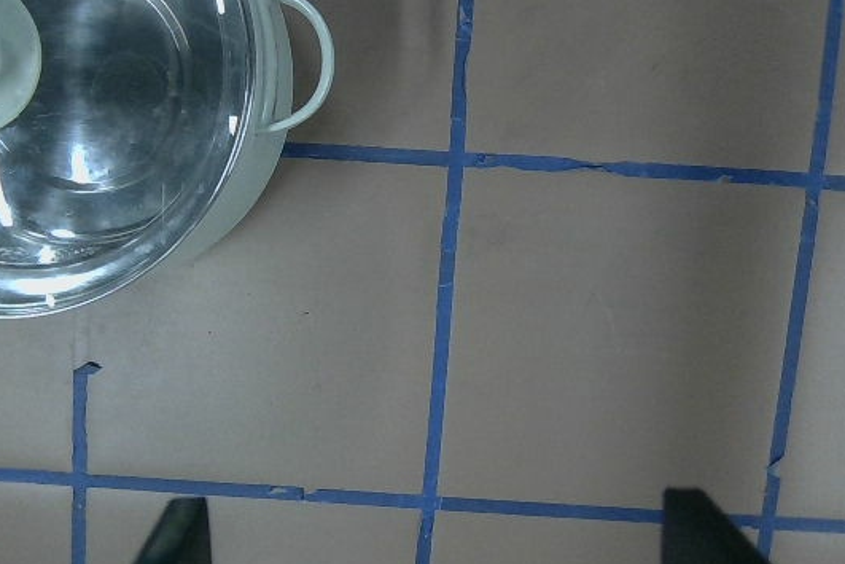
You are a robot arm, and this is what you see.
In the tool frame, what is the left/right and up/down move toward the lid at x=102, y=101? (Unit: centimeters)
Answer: left: 15.2, up: 11.0
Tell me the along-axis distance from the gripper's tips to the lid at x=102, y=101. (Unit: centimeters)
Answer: 22.7
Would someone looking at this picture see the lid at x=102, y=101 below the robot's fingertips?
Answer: no
